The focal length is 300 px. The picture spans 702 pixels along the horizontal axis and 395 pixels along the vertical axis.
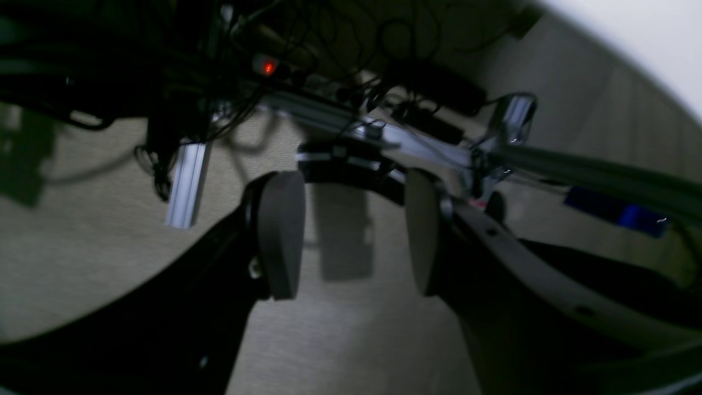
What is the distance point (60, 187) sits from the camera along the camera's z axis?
0.40 m

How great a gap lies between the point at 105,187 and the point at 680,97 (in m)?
0.57

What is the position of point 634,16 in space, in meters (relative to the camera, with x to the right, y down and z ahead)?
(0.123, -0.079, 0.128)

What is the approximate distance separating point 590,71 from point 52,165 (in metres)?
0.79

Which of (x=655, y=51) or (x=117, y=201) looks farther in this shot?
(x=117, y=201)

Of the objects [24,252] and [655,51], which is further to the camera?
[24,252]

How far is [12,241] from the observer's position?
1.347 feet

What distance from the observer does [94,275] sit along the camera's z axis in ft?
1.48

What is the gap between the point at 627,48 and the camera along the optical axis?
132 mm

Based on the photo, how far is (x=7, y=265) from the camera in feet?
1.39

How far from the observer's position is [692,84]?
141 mm

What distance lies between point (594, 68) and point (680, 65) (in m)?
0.42

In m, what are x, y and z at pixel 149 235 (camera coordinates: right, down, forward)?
(-0.299, 0.055, 0.442)

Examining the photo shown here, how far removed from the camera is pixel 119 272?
45.5 centimetres

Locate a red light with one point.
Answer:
(269,68)

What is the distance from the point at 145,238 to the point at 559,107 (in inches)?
26.40

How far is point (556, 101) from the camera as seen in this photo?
47.4 cm
